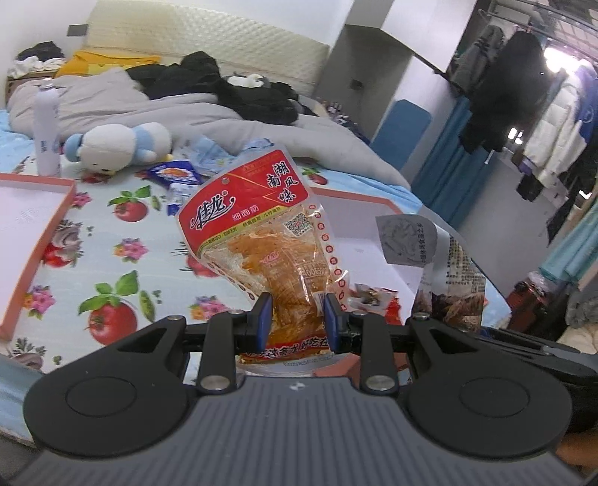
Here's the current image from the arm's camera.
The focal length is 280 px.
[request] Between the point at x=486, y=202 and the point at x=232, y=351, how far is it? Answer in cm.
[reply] It's about 257.1 cm.
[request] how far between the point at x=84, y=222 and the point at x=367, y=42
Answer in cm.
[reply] Straight line: 235.2 cm.
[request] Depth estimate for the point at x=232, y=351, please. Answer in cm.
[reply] 7.5 cm, roughly.
